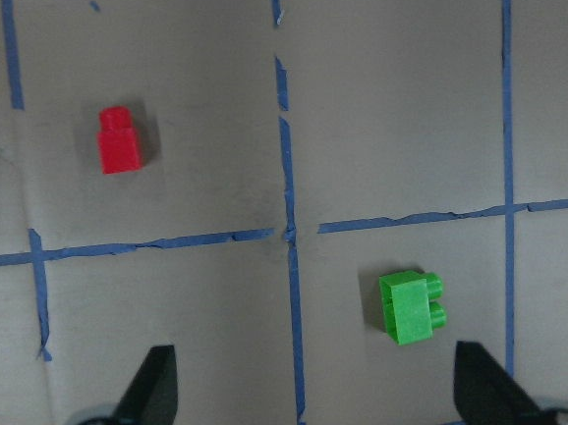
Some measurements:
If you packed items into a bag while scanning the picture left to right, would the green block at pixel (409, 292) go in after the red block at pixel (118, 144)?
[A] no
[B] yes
B
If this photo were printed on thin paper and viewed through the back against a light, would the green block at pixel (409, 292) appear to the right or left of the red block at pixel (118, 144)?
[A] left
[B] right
A
